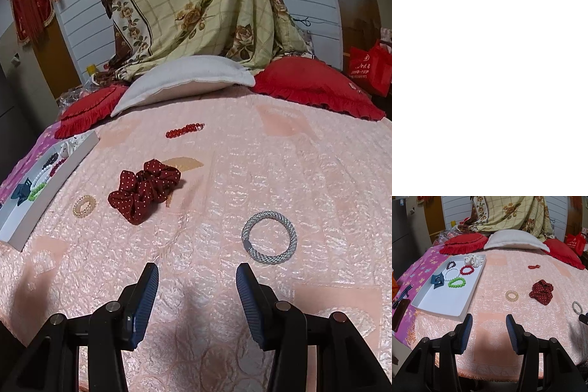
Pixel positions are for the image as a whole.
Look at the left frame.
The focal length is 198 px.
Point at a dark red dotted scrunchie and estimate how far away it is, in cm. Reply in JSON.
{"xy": [144, 190], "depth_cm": 22.5}
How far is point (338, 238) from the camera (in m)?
0.16
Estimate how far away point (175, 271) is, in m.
0.18
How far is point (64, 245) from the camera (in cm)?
23.7
